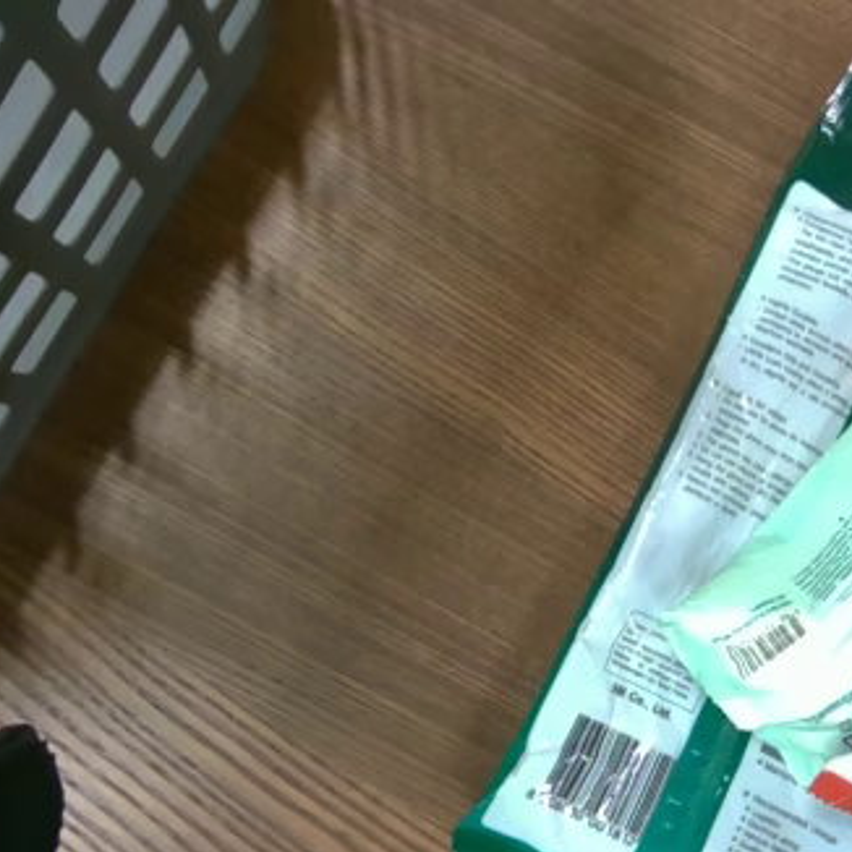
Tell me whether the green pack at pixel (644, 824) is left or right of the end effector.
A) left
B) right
B
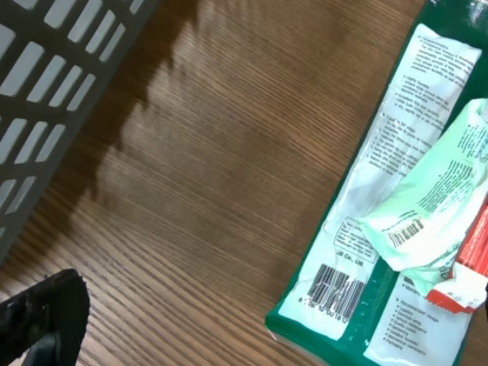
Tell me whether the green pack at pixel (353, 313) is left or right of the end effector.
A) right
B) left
A
